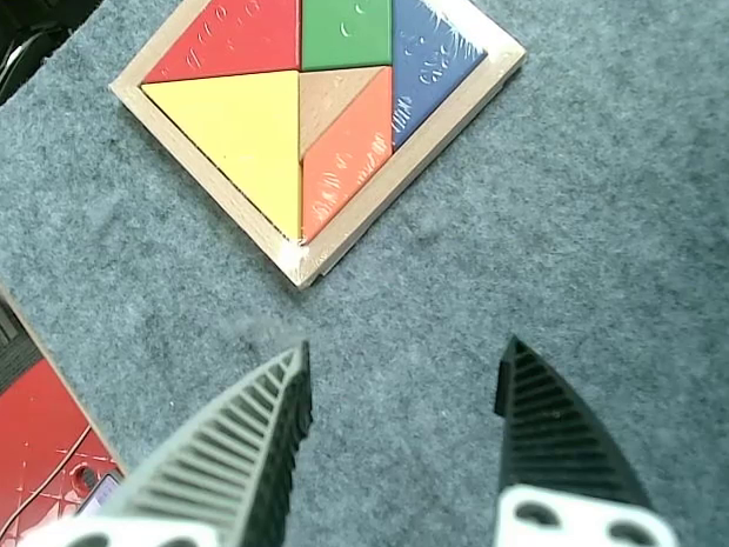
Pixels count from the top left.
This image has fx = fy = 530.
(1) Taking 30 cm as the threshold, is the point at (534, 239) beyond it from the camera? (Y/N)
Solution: N
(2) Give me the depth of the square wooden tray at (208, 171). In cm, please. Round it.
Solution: The depth is 23 cm.
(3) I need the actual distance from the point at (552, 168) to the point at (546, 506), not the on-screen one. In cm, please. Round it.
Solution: Close to 16 cm.
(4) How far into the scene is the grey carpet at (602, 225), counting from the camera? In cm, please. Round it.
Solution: Estimated at 21 cm.
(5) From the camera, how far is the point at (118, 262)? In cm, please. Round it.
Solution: The depth is 25 cm.
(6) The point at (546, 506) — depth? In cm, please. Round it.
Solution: Approximately 8 cm.
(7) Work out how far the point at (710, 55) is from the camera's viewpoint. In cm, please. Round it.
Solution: Roughly 20 cm from the viewpoint.
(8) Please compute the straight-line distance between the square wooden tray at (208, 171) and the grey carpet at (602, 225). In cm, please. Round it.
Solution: That's roughly 16 cm.
